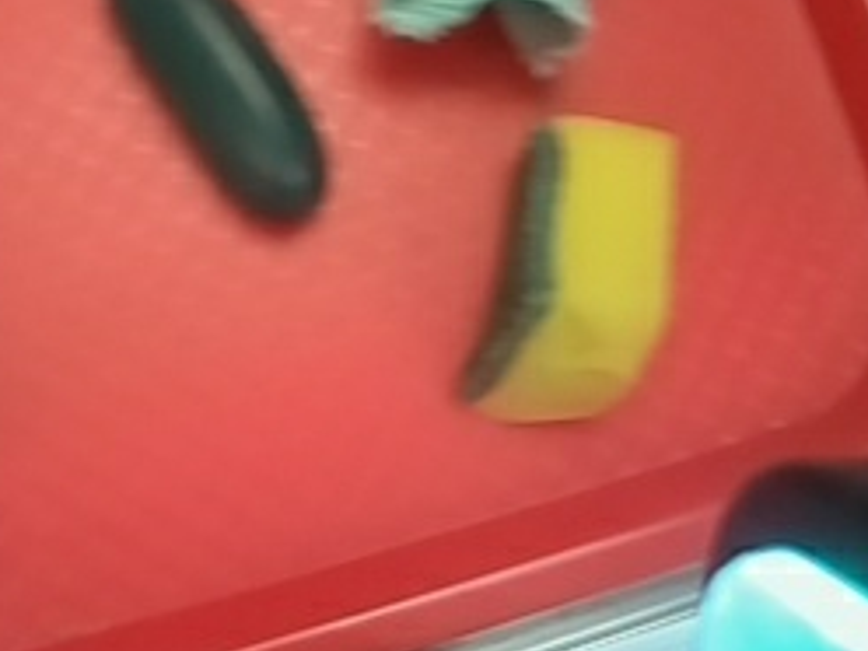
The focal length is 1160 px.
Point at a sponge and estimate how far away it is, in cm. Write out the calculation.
Position in the image: (586, 302)
Opposite edges: (547, 420), (627, 122)
Size in the image = √((627 - 547)² + (420 - 122)²) = 309 px
Physical size ≈ 6.3 cm
Depth = focal length · physical size / size in the image = 1160 · 6.3 / 309 = 23.7 cm
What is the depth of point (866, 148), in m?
0.26
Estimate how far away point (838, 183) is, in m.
0.26
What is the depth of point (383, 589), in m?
0.23
